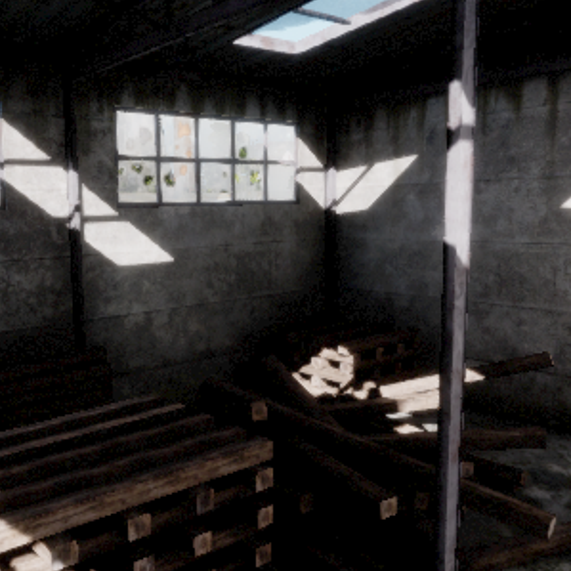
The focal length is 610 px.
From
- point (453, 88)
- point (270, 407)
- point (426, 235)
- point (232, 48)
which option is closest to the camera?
point (453, 88)

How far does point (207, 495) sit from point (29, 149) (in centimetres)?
772

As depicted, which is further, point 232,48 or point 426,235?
point 426,235

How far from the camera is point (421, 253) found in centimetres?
1566

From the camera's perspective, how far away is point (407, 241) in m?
15.9

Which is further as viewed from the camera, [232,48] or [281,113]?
[281,113]

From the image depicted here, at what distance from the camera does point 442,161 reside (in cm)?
1509

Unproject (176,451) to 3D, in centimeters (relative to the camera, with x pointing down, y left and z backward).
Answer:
(188, 128, -681)

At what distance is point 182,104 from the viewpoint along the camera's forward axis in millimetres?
13428

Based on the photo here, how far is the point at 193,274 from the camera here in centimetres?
1407

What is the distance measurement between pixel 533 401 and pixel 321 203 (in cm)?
694

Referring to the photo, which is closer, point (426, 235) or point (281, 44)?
point (281, 44)

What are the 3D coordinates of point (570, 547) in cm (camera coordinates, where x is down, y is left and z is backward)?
(357, -371, -926)

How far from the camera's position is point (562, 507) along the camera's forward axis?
10.5 meters

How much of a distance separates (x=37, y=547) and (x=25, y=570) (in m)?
0.21

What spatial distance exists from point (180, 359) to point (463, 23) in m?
9.90

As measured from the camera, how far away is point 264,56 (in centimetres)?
1361

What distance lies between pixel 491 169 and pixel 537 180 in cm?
98

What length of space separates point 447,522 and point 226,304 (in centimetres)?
907

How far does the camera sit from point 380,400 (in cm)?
1124

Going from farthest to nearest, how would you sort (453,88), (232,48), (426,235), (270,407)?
1. (426,235)
2. (232,48)
3. (270,407)
4. (453,88)

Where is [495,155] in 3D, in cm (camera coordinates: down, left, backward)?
(-278, -426, -1427)

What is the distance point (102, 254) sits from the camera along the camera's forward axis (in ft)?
40.1
